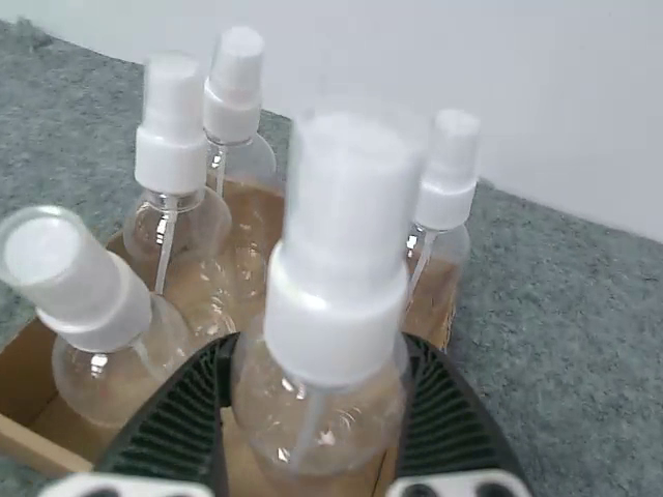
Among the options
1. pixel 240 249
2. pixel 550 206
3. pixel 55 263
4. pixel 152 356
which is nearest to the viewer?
pixel 55 263

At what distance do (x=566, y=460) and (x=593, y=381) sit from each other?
0.052 meters

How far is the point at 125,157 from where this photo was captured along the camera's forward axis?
13.01 inches

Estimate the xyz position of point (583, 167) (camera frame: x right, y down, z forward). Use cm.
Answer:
(17.0, -5.7, 32.9)

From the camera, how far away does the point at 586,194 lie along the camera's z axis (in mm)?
341

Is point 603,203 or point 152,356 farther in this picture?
point 603,203

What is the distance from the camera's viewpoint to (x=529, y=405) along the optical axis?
248 mm

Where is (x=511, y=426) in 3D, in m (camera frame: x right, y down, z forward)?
(0.086, 0.090, 0.239)

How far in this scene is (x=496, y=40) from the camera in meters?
0.295

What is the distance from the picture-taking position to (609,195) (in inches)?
13.21

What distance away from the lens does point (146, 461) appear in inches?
3.17

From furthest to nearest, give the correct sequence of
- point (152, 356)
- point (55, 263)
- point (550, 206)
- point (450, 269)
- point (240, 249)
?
point (550, 206), point (240, 249), point (450, 269), point (152, 356), point (55, 263)

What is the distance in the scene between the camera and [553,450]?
0.234m

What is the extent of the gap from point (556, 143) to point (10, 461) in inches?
14.03

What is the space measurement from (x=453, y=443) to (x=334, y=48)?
308 millimetres

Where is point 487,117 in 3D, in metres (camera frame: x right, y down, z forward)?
(0.103, -0.093, 0.329)

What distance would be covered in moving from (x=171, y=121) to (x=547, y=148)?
0.271 m

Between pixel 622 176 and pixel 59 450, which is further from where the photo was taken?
pixel 622 176

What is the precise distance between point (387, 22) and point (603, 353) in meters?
0.247

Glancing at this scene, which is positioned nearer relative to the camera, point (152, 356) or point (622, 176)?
point (152, 356)

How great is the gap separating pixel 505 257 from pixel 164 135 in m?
0.241

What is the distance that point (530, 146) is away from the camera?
13.08 inches

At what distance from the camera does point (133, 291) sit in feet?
0.389
